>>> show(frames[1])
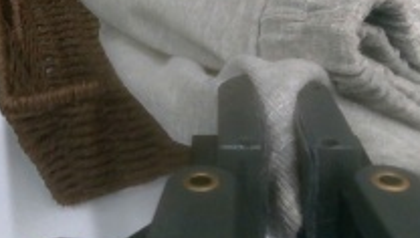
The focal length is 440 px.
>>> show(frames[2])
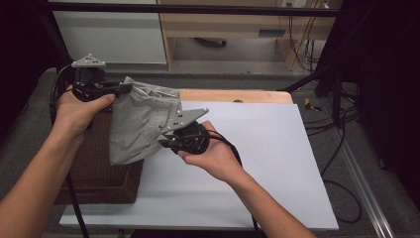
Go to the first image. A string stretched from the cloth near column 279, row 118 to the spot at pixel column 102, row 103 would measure 16 cm.
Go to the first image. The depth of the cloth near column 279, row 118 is 9 cm.
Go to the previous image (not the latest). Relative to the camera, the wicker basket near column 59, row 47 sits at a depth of 40 cm.
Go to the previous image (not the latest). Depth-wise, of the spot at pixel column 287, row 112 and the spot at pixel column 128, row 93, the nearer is the spot at pixel column 287, row 112.
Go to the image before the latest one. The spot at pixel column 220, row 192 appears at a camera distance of 7 cm.
